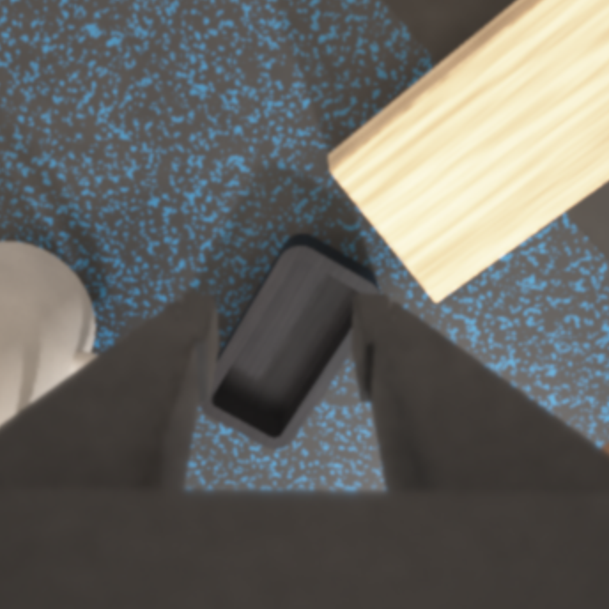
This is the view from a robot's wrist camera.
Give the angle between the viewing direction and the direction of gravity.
19°
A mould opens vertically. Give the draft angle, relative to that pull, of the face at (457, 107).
90°
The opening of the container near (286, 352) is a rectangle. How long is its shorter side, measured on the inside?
3cm
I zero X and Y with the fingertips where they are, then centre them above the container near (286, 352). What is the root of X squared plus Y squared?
6cm
